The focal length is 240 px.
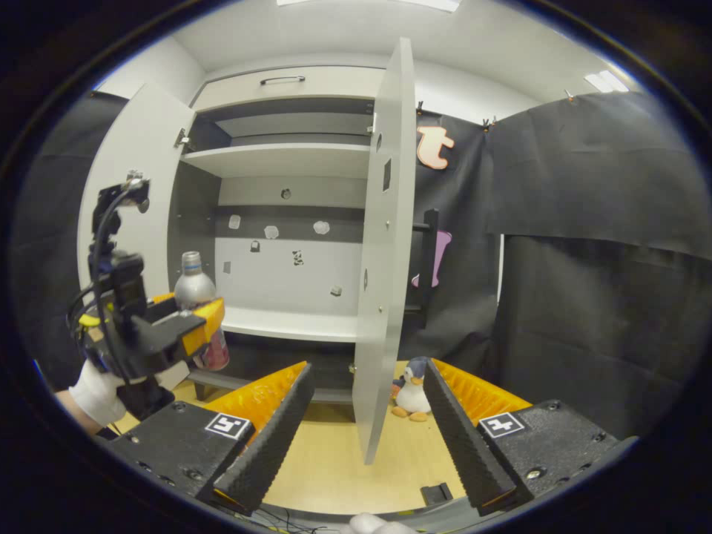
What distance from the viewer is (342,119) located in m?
0.540

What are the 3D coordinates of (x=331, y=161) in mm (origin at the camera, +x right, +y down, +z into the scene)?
(-62, -289, 519)

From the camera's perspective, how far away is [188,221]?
492 mm

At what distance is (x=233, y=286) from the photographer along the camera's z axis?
2.189 feet

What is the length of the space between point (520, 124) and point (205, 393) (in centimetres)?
163.6

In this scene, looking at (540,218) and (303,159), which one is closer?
(303,159)

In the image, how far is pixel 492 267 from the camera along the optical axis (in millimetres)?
916

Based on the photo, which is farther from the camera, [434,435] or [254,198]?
[254,198]

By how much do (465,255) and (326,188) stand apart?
64.3 centimetres

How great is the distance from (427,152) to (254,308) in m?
0.956

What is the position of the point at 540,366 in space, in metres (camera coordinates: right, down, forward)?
(0.658, 0.403, 0.583)

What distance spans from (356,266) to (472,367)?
2.789 ft

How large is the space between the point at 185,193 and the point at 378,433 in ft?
2.263

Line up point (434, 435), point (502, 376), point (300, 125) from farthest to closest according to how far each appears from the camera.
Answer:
point (502, 376)
point (300, 125)
point (434, 435)

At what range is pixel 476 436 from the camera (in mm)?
58

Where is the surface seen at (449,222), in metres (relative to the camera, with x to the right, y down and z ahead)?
(0.387, -0.209, 0.914)

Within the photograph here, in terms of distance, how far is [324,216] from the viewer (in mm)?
667

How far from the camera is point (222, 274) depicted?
0.661 meters

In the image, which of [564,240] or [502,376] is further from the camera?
[502,376]

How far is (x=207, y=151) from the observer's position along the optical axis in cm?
41.4

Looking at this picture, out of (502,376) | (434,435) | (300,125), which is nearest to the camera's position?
(434,435)

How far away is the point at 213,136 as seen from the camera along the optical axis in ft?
1.616

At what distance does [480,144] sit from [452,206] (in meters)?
0.416
